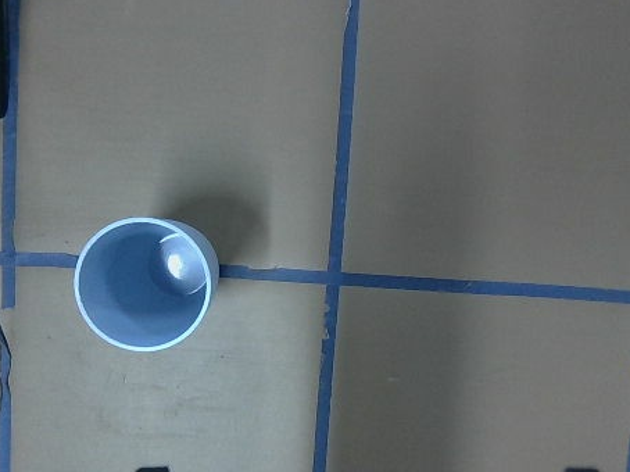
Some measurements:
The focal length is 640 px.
**Question:** Can the camera see the blue cup right now?
**Answer:** yes

**Question:** Please tell me the depth of the point at <528, 257> as seen from the camera. No need to be exact.
**Answer:** It's about 479 millimetres away.

